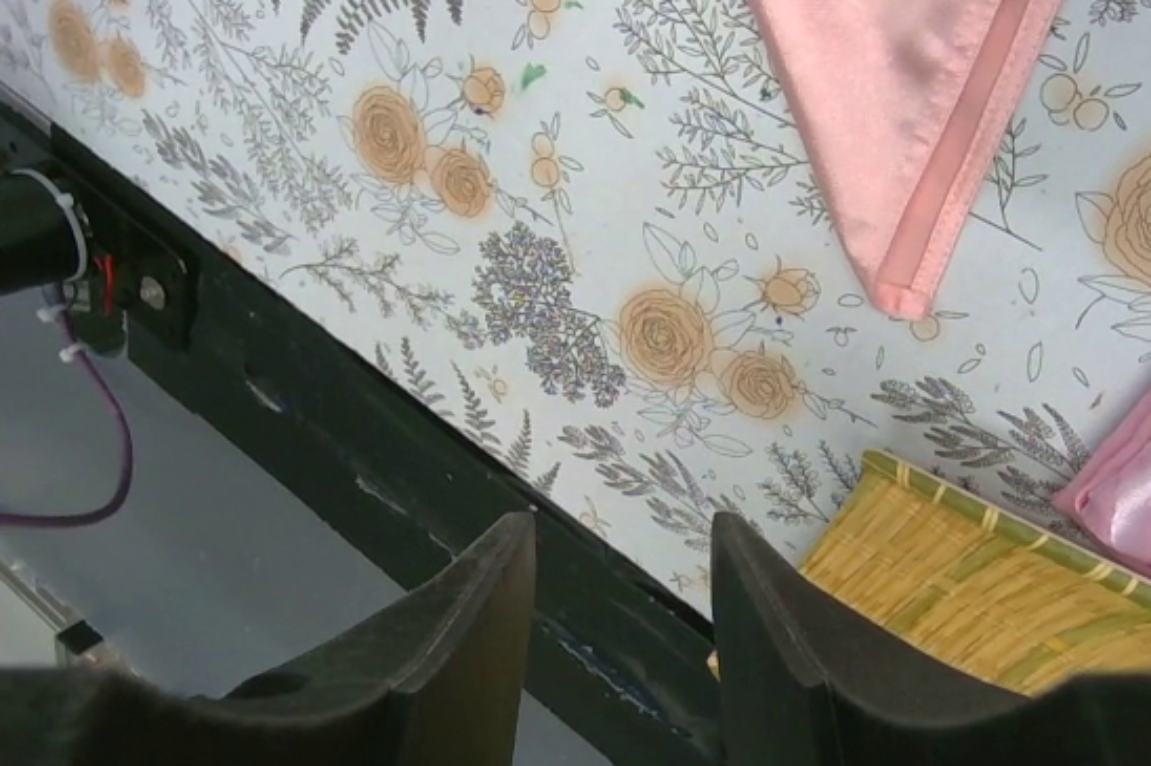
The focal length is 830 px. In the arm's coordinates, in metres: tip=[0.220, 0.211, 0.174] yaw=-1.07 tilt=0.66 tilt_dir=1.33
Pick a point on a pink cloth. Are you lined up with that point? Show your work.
Pink cloth: pixel (906, 22)
Spot straight below the gripper: (865, 301)
Offset right in the image ≈ 0.004 m
Offset up in the image ≈ 0.084 m
Image right, in the arm's axes = (cos(yaw), sin(yaw)) = (cos(-1.07), sin(-1.07)) = (0.480, -0.877)
Image up, in the arm's axes = (-sin(yaw), cos(yaw)) = (0.877, 0.480)
Move = offset right × image right + offset up × image up = 0.004 × (0.480, -0.877) + 0.084 × (0.877, 0.480) = (0.076, 0.037) m
Goal = tip + move = (0.220, 0.211) + (0.076, 0.037) = (0.296, 0.248) m
Distance to move = √(0.076² + 0.037²) = 0.085 m
Lined up (within 0.02 m)? 0.085 ≥ 0.02, so no
